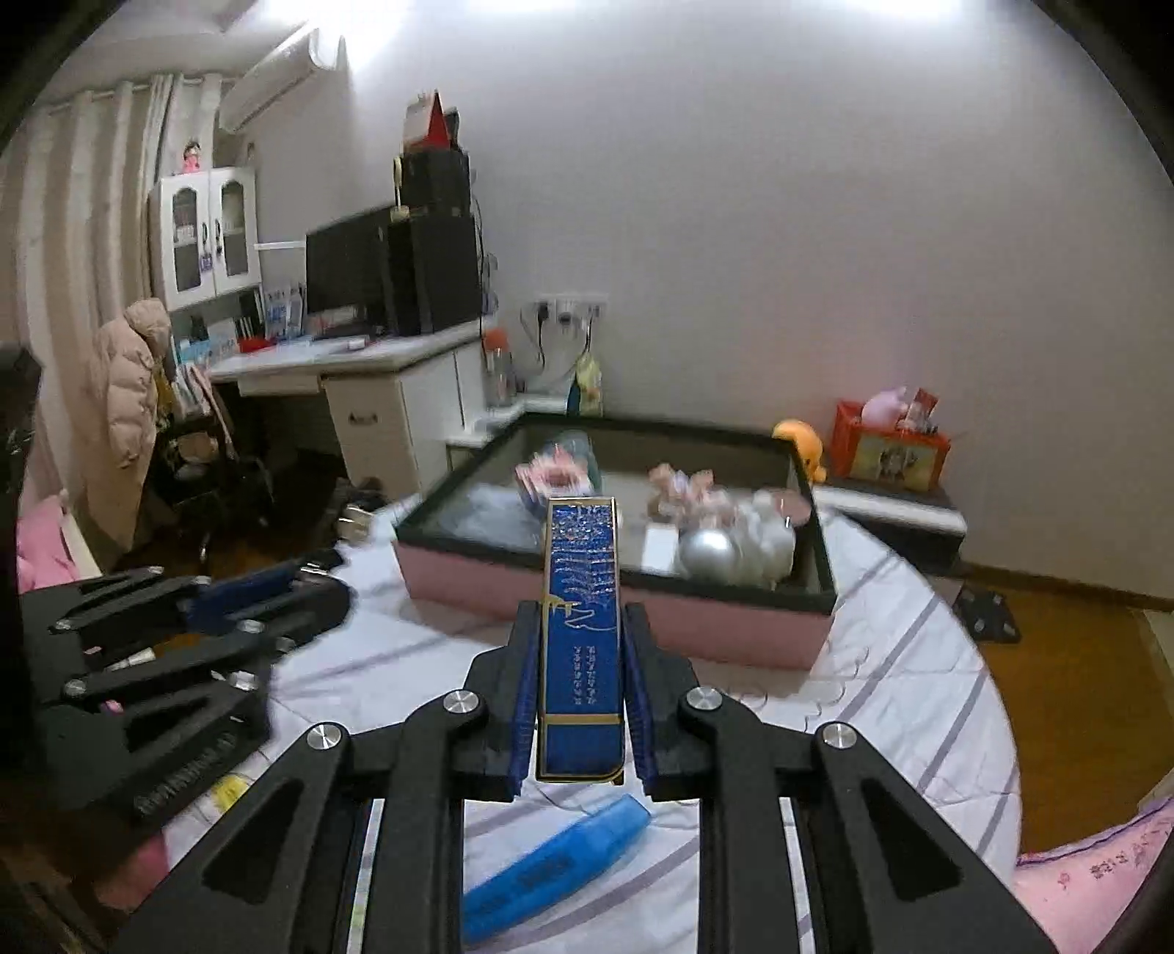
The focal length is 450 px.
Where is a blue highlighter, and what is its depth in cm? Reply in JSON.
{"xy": [551, 865], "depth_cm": 14.2}
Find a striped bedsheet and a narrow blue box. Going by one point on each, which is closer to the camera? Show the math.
Striped bedsheet: pixel (843, 696), depth ~ 21.3 cm
Narrow blue box: pixel (582, 624), depth ~ 10.6 cm
Depths: 10.6 < 21.3
Answer: narrow blue box
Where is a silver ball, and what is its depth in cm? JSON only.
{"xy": [708, 553], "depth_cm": 24.5}
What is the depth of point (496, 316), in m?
1.424
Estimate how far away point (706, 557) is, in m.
0.245
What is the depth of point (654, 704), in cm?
7.9
